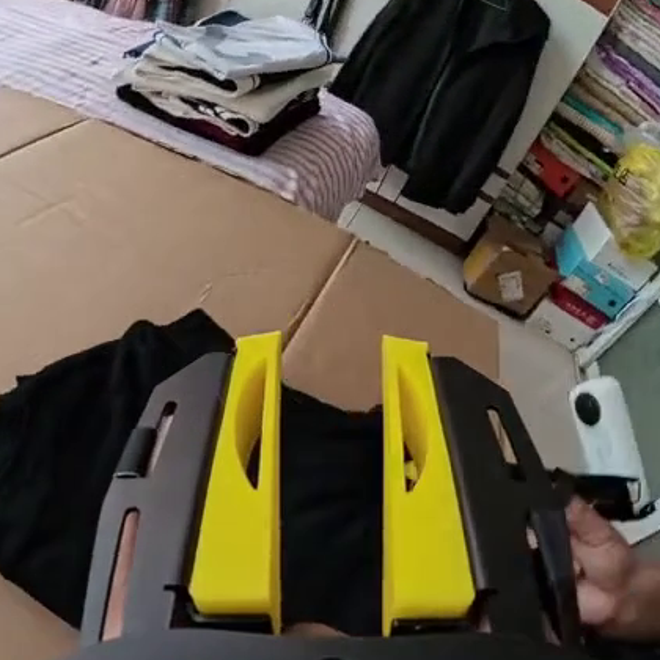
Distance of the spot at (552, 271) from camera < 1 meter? No
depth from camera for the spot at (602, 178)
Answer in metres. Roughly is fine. 2.1
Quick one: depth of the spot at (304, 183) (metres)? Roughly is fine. 1.0
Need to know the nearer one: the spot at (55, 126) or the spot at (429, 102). spot at (55, 126)
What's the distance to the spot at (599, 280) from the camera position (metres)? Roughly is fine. 2.1
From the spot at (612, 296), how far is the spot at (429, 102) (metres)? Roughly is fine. 1.4
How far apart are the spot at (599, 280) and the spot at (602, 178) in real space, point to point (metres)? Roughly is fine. 0.6
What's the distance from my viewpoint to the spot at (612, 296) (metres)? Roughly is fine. 2.1
